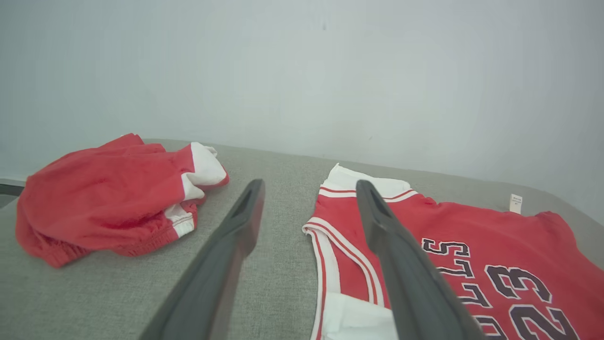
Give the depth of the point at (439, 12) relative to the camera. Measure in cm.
approx. 51.1 cm
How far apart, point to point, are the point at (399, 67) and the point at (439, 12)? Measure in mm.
approx. 139 mm
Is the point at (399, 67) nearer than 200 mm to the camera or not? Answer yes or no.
no
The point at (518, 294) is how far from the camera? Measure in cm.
approx. 24.2 cm
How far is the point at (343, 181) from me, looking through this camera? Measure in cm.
approx. 38.7 cm
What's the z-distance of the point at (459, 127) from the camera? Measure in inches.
approx. 25.5 in
